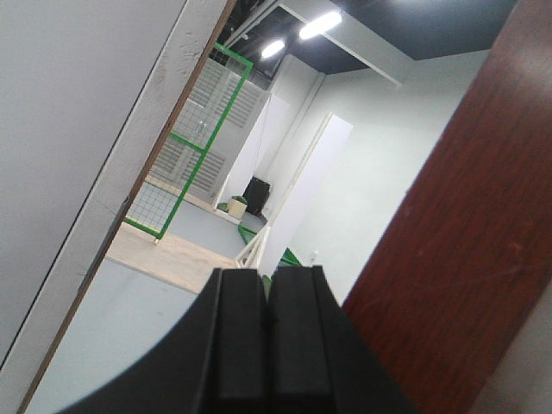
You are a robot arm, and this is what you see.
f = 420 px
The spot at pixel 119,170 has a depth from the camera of 454 millimetres.
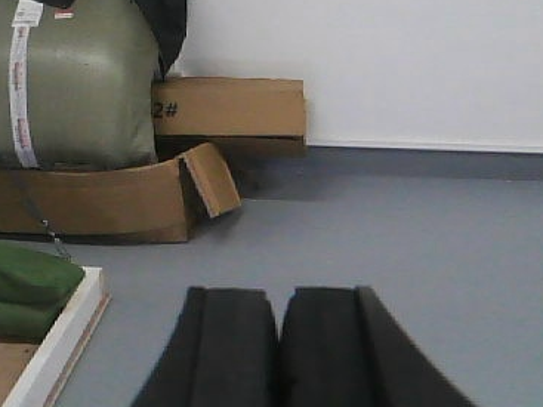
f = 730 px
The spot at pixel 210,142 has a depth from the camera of 2166 millimetres.
